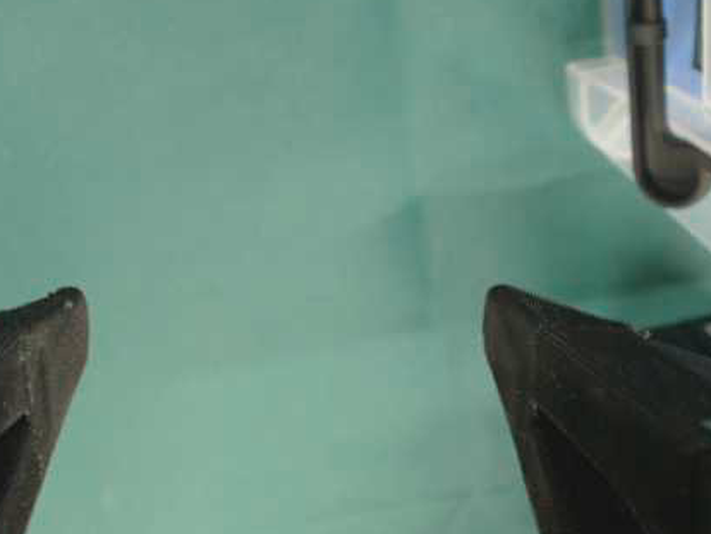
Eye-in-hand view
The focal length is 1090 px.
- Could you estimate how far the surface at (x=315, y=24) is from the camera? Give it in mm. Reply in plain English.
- The distance from the camera to the surface at (x=315, y=24) is 360 mm.
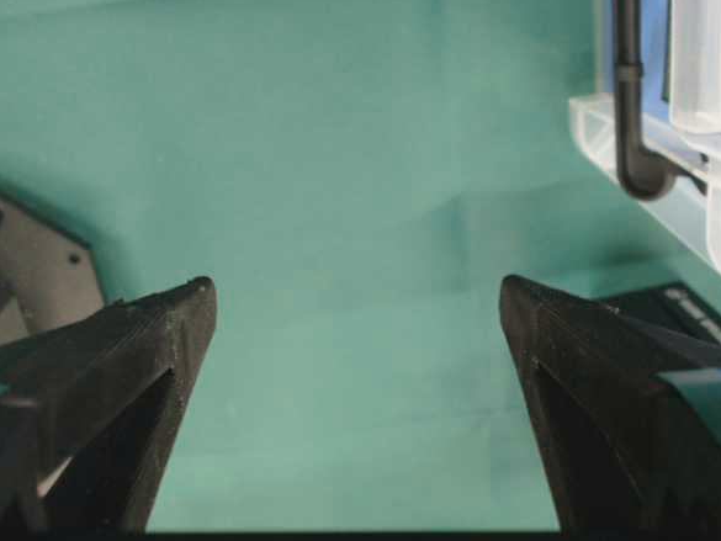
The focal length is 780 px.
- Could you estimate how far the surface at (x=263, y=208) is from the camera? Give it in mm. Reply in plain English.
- The distance from the camera to the surface at (x=263, y=208) is 378 mm.
